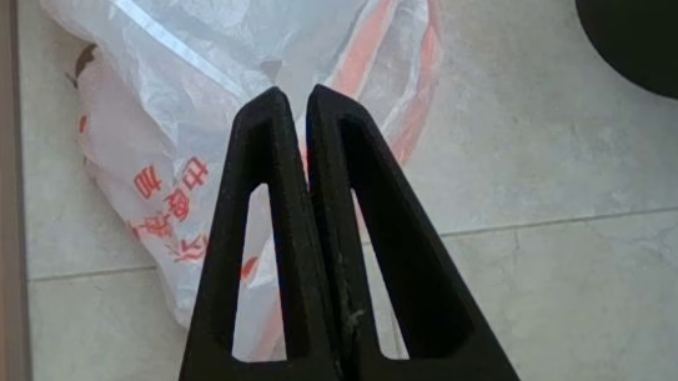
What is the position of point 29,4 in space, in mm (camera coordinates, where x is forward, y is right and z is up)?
(698, -279, 167)

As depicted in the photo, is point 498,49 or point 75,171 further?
point 498,49

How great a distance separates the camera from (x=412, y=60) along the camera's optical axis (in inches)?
28.61

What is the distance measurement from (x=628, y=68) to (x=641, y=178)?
10.1 cm

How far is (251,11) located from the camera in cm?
57.0

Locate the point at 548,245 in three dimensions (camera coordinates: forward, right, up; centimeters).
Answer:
(72.6, 17.4, -4.6)

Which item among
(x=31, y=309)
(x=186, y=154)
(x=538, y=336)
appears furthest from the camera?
(x=538, y=336)

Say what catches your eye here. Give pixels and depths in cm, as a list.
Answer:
- black bin (663, 20): 69.4 cm

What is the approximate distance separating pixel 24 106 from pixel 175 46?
0.207m

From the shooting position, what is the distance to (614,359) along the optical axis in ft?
2.329

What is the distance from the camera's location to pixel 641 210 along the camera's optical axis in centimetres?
74.6

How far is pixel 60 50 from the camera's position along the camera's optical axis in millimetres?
691

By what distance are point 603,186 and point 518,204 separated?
78 mm

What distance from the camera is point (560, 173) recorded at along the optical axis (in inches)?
29.32

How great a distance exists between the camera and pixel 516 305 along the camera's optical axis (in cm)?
70.9

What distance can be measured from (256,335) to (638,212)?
0.378 m

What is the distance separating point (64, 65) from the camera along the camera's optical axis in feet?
2.260

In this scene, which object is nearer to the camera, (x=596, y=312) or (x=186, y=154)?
(x=186, y=154)
